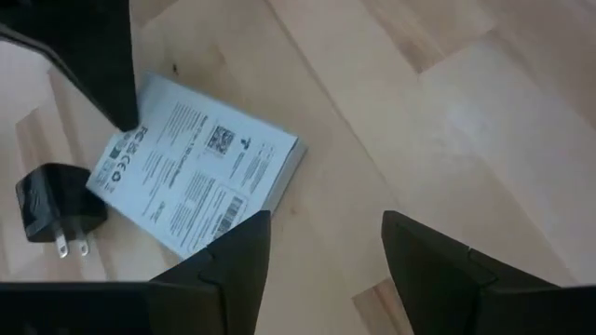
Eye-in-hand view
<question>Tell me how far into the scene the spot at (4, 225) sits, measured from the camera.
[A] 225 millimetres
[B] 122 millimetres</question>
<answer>A</answer>
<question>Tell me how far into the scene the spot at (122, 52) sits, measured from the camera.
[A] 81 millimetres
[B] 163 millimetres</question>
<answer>B</answer>
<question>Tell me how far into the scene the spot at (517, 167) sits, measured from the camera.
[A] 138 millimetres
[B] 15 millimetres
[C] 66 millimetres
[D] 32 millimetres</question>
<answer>A</answer>
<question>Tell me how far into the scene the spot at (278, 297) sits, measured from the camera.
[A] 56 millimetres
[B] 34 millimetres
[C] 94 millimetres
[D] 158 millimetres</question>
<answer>D</answer>
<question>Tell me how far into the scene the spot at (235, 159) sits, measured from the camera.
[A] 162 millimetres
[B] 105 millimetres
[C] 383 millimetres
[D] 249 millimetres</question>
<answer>A</answer>
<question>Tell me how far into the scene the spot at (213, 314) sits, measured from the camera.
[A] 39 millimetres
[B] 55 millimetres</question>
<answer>B</answer>
